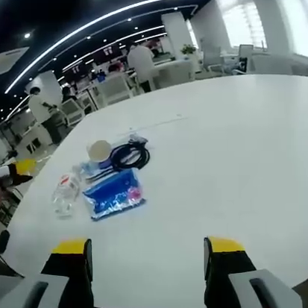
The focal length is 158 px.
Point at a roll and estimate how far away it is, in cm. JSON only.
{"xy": [100, 152], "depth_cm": 45.8}
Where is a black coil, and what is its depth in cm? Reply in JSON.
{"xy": [130, 155], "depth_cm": 45.7}
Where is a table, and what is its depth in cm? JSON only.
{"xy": [263, 146], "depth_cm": 31.1}
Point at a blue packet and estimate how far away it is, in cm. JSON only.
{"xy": [115, 194], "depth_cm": 34.2}
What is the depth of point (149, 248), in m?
0.244
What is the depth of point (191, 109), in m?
0.585
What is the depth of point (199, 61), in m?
2.383
